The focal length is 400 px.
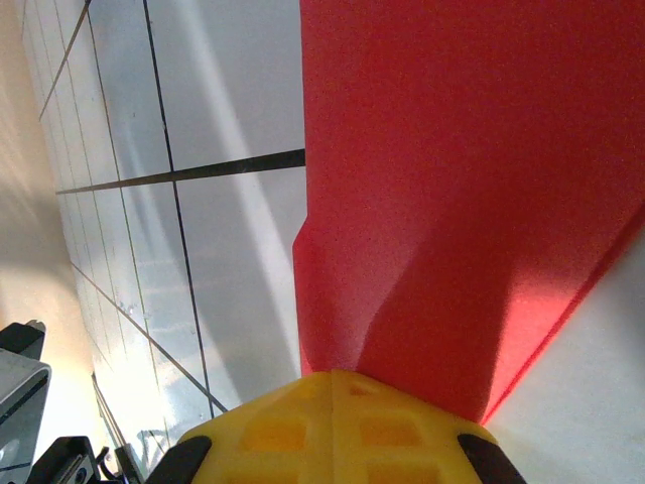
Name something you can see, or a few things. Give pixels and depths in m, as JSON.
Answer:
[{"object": "paper", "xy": [464, 182], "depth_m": 0.058}]

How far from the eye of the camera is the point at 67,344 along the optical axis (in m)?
0.643

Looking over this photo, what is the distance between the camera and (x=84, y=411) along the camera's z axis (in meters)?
0.672

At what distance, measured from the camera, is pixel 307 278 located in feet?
0.310

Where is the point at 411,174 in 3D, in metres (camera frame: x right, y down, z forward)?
(0.015, -0.012, 0.066)

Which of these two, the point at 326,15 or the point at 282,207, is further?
the point at 282,207

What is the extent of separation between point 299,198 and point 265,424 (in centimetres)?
5.1

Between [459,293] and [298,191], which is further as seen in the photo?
[298,191]

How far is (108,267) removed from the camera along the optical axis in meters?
0.330

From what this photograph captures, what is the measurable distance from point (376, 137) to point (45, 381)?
8.9 cm

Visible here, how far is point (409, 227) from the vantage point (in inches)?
2.68

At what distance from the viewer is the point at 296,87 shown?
8.9cm

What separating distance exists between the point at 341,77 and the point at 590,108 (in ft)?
0.138

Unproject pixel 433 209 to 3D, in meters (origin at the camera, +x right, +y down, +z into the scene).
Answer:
(0.018, -0.006, 0.063)

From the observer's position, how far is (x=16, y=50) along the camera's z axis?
57.1 cm

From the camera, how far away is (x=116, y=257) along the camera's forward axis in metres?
0.294

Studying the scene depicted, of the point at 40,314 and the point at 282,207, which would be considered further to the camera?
the point at 40,314

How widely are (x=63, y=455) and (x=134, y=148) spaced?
13.9cm
